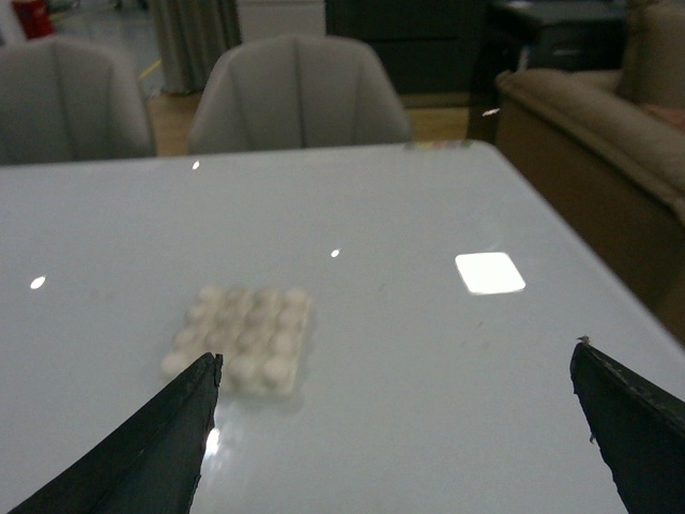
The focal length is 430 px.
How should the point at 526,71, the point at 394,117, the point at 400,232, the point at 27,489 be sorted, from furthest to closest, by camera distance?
1. the point at 526,71
2. the point at 394,117
3. the point at 400,232
4. the point at 27,489

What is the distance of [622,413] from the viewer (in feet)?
0.27

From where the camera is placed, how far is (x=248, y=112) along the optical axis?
92.3 centimetres

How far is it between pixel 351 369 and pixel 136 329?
0.24 metres

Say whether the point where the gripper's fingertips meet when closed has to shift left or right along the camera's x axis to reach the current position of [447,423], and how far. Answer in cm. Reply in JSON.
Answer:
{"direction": "right", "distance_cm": 8.4}

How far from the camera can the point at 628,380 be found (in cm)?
8.3

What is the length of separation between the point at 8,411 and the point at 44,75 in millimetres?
815

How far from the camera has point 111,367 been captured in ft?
1.35

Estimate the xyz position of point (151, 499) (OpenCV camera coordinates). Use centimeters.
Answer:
(-3.3, 4.1, 7.2)

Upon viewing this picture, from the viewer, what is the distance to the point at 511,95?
62.80 inches

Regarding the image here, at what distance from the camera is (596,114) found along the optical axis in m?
1.20

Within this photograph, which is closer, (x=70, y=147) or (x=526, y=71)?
(x=70, y=147)

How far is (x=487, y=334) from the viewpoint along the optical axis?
1.492 ft

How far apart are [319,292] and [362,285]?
53 mm

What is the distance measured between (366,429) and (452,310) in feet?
0.59

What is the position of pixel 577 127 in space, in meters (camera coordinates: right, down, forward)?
(0.688, -0.394, 1.241)

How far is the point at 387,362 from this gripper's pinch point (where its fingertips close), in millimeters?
336

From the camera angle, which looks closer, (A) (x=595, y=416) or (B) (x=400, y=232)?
(A) (x=595, y=416)

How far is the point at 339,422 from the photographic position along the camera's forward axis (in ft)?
1.23

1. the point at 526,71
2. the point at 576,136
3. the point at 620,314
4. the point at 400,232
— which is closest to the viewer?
the point at 620,314

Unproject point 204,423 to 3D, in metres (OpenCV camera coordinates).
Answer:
(-0.030, 0.035, 0.091)

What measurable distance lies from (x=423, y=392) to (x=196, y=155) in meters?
0.66

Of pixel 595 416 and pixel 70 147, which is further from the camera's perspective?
pixel 70 147

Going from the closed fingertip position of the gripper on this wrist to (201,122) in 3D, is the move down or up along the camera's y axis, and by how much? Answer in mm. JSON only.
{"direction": "up", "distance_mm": 302}

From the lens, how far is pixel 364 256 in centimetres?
56.6

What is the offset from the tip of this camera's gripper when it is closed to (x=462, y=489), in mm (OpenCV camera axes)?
(85, 155, 229)

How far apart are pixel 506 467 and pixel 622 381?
30.5cm
